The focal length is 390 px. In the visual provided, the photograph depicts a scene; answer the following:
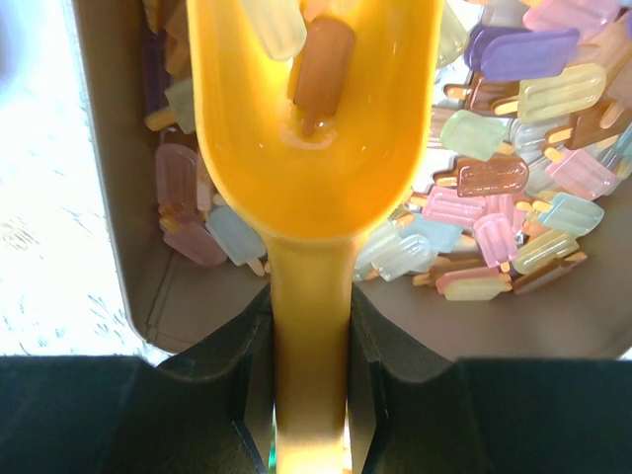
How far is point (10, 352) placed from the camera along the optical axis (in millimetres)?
220

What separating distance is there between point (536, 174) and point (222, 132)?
12.5 cm

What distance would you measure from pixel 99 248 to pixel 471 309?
18.2 centimetres

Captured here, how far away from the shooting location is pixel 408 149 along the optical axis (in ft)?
0.335

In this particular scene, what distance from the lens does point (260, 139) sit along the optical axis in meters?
0.115

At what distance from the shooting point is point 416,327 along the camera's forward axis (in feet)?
0.600

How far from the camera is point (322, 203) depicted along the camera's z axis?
4.27 inches

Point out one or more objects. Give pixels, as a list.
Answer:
- tray (99, 148)

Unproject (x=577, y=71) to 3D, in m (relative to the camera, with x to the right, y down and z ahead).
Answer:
(0.088, -0.057, 0.130)

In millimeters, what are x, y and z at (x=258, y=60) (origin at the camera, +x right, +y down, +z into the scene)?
(-17, -52, 111)

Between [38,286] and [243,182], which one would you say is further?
[38,286]

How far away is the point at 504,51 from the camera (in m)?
0.126

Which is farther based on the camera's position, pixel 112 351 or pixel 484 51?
pixel 112 351

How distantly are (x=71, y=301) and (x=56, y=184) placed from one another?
71 mm

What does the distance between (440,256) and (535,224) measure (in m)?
0.043

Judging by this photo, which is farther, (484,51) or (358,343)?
(484,51)

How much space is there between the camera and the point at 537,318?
189 millimetres

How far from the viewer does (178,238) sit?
0.156 metres
